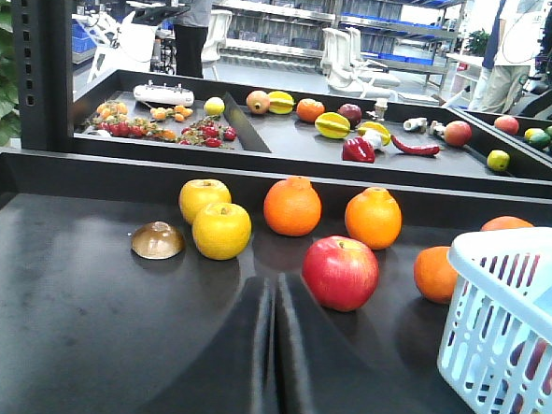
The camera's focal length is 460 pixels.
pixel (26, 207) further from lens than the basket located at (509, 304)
yes
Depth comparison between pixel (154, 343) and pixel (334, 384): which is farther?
Pixel (154, 343), it's more distant.
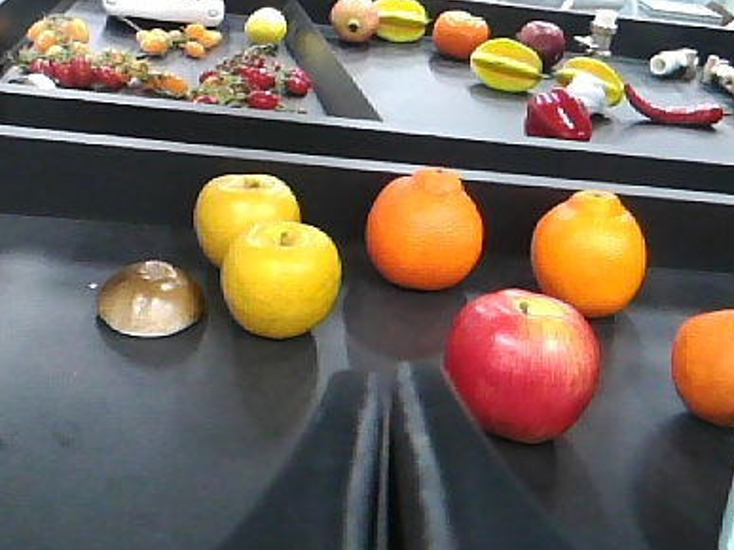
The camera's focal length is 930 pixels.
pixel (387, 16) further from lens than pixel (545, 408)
yes
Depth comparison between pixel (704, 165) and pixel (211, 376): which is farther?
Pixel (704, 165), it's more distant.
